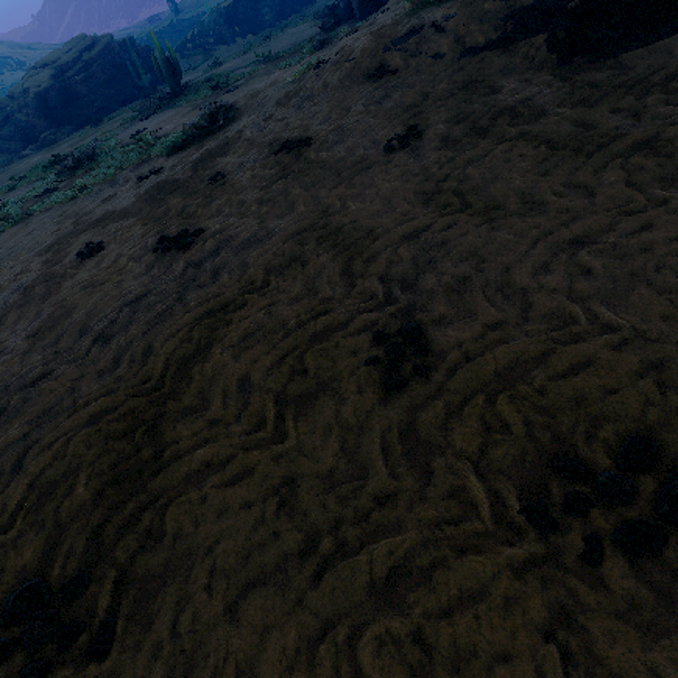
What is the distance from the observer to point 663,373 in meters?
2.72

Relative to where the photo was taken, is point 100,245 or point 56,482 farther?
point 100,245

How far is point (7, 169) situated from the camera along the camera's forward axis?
84.8ft

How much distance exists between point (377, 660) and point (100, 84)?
3800 cm

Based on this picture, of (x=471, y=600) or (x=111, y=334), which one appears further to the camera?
(x=111, y=334)

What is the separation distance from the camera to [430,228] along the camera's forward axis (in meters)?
4.57

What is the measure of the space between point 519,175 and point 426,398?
9.11 ft

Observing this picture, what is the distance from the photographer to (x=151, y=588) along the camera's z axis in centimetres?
256

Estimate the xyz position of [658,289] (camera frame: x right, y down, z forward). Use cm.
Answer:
(184, -30, 317)

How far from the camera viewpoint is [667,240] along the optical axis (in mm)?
3464

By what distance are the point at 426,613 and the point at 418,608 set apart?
0.11ft

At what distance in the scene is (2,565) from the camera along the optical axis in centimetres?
296

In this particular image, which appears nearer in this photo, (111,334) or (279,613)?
(279,613)

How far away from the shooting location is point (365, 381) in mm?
3288

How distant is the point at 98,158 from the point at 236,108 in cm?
613

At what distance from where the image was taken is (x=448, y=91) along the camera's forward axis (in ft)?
23.5

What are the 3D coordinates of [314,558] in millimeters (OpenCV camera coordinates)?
(-134, 1047, 2431)

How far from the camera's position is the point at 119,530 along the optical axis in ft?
9.52

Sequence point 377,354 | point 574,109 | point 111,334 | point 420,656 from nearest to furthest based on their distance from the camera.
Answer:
point 420,656
point 377,354
point 111,334
point 574,109

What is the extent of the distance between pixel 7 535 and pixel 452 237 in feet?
13.1

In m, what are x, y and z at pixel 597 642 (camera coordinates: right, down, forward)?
(0.88, 1.05, 1.90)

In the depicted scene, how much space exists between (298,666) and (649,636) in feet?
4.19

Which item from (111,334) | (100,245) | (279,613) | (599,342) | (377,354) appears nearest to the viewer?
(279,613)
